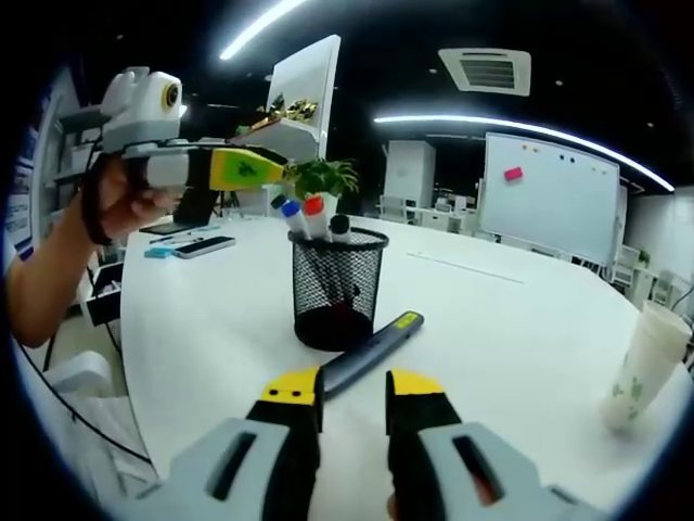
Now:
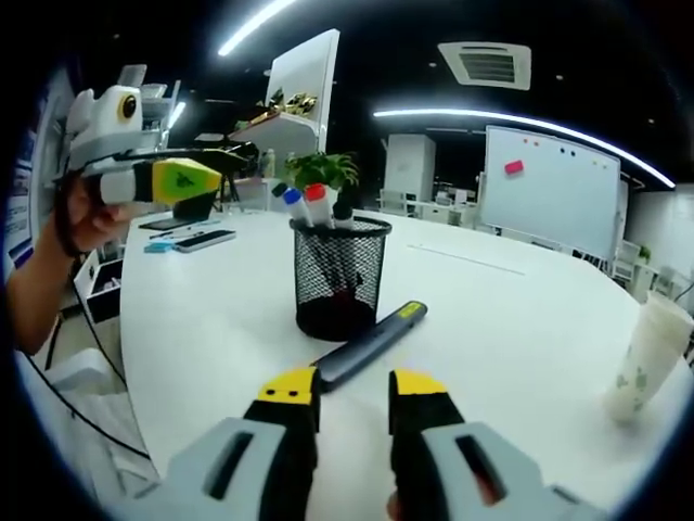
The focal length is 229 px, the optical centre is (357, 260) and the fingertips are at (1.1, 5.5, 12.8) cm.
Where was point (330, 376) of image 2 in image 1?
[328, 385]
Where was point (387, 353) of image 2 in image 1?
[384, 363]
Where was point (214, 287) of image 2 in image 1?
[213, 294]
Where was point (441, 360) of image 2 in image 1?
[439, 368]
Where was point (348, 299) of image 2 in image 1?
[345, 310]
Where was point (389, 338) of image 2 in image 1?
[385, 348]
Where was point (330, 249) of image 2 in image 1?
[327, 262]
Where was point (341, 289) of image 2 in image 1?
[338, 301]
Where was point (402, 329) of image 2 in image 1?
[399, 340]
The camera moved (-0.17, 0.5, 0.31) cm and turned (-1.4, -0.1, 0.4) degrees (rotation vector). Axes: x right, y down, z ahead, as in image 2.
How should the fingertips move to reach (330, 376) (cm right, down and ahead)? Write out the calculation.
Match in image 1: (328, 385)
Lens distortion: too large to triangulate
Depth: about 13.4 cm
Right of the camera: about -1.8 cm
Down from the camera: about 7.5 cm
Offset = (right, down, depth) - fingertips = (-1.8, 7.5, 13.4) - (1.1, 5.5, 12.8) = (-2.9, 2.0, 0.6) cm
Would the fingertips close on that exact spot? no
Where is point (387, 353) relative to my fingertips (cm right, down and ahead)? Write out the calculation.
Match in image 1: (384, 363)
Lens distortion: small
With the camera's turn undone = (384, 363) rotated by (1.4, 0.1, -0.4) degrees = (385, 356)
Disparity in y = 356 - 353 = 3 px, too small to triangulate
Depth: about 17.8 cm
Right of the camera: about 2.5 cm
Down from the camera: about 7.7 cm
Offset = (right, down, depth) - fingertips = (2.5, 7.7, 17.8) - (1.1, 5.5, 12.8) = (1.4, 2.2, 5.0) cm
Would the fingertips close on that exact spot? no
